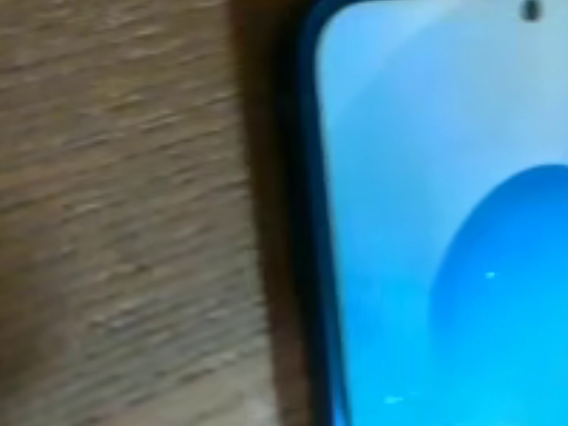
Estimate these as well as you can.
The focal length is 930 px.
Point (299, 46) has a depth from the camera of 11 centimeters.
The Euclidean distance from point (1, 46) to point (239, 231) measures 4 centimeters.
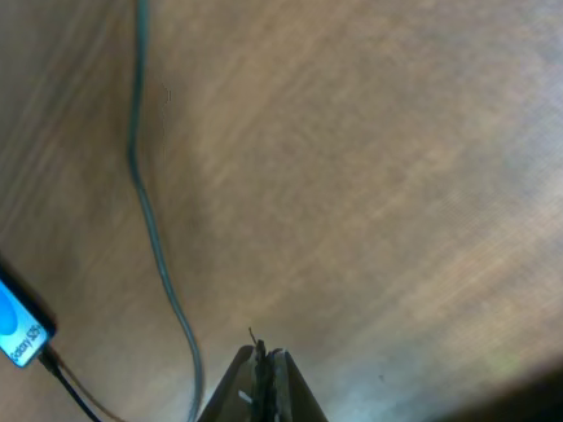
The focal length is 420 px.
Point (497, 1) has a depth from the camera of 18 centimeters.
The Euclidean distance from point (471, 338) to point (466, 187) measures 9 centimeters.
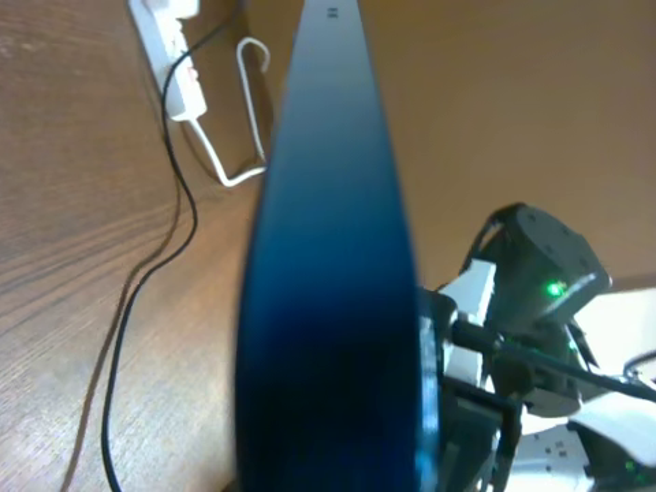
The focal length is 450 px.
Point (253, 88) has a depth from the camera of 81 centimeters.
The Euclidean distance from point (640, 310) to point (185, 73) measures 305 centimeters.
